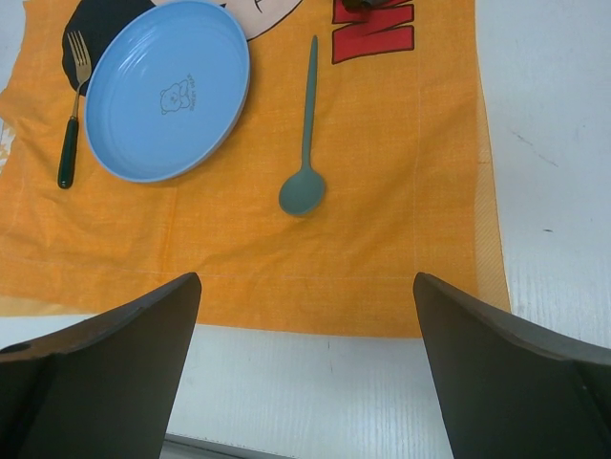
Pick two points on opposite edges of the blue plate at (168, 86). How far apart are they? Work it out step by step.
Physical size ≈ 19.7 cm
Edge pixels: (98, 160), (236, 22)
Size in pixels = √((236 - 98)² + (160 - 22)²) = 195 px
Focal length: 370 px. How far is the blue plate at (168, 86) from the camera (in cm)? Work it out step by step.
Depth = focal length · physical size / size in pixels = 370 · 19.7 / 195 = 37.4 cm
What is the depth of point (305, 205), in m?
0.32
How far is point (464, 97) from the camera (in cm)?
29.7
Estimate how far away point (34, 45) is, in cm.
49.2
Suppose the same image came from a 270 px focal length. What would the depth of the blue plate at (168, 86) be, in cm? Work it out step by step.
Depth = focal length · physical size / size in pixels = 270 · 19.7 / 195 = 27.3 cm
